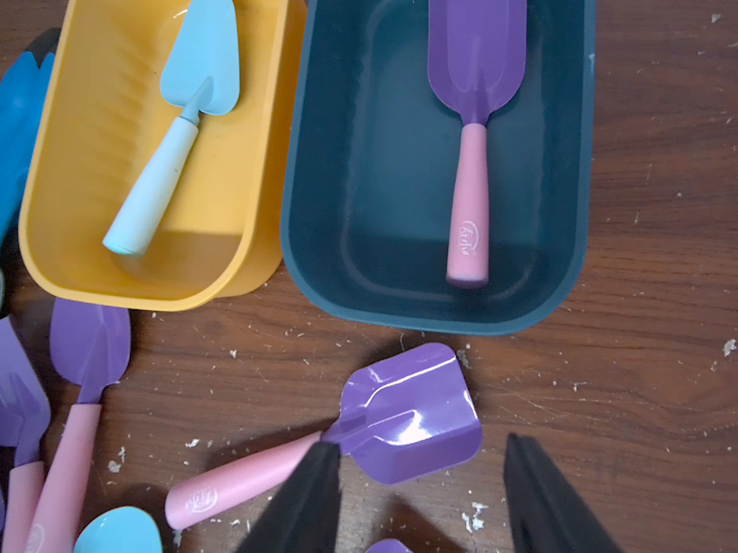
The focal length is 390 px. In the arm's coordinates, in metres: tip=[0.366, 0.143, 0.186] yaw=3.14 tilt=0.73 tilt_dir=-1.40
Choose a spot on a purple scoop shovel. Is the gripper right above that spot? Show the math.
Purple scoop shovel: pixel (408, 415)
Going straight down, the gripper lands at: (443, 396)
Offset right in the image: about -0.022 m
Offset up in the image: about -0.011 m
Image right, in the arm's axes = (cos(yaw), sin(yaw)) = (cos(3.14), sin(3.14)) = (-1.000, 0.002)
Image up, in the arm's axes = (-sin(yaw), cos(yaw)) = (-0.002, -1.000)
Move = offset right * image right + offset up * image up = -0.022 * (-1.000, 0.002) + (-0.011) * (-0.002, -1.000) = (0.022, 0.011) m
Goal = tip + move = (0.366, 0.143) + (0.022, 0.011) = (0.388, 0.154) m
Length of the move = sqrt(0.022^2 + 0.011^2) = 0.025 m
Lined up (within 0.02 m)? 0.025 >= 0.02, so no
